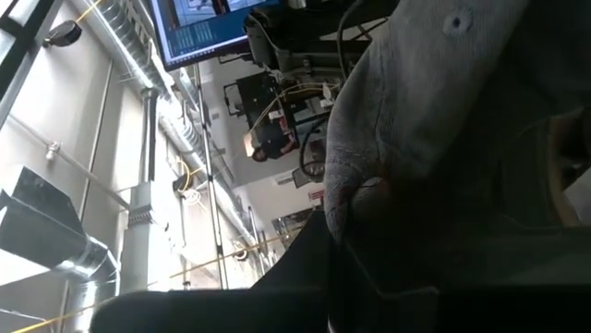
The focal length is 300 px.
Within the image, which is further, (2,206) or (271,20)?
(2,206)

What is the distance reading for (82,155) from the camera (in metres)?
2.911

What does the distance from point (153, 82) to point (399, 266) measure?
194.60 inches

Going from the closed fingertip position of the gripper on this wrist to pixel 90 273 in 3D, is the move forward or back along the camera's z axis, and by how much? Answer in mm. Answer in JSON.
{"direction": "forward", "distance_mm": 1951}

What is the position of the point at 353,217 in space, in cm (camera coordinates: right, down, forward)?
(1.8, 1.5, 9.6)

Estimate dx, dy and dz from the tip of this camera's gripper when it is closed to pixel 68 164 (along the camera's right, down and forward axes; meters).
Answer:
(-2.101, -0.071, 2.589)

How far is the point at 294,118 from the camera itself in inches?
182.28

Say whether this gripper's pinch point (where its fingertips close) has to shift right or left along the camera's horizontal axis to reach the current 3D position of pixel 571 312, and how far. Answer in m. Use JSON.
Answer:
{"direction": "right", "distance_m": 0.022}

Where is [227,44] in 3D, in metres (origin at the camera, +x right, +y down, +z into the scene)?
(-0.216, -0.382, 0.912)

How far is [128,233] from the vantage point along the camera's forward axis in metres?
3.034

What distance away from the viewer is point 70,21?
3.009 meters

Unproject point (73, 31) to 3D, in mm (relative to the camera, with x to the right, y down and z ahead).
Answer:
(-2277, -1397, 2997)

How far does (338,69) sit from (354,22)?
11.9 centimetres

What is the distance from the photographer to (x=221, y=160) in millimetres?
5124

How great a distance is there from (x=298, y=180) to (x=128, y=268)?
2945mm

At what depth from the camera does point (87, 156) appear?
2965 mm

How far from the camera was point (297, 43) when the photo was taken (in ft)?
1.416

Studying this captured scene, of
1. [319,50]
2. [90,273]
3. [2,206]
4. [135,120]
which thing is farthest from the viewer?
[135,120]

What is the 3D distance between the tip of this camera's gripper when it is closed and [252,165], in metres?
5.102

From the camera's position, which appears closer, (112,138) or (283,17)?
(283,17)

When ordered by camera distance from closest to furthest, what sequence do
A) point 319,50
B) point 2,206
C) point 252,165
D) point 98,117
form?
point 319,50, point 2,206, point 98,117, point 252,165

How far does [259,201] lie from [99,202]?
2.546 m

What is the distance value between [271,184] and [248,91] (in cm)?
159.3

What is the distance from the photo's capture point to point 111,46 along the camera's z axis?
3.860 meters

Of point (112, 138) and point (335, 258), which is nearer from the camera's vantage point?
point (335, 258)

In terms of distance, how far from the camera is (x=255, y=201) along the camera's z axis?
16.804 feet

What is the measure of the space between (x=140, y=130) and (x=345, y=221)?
4658 mm
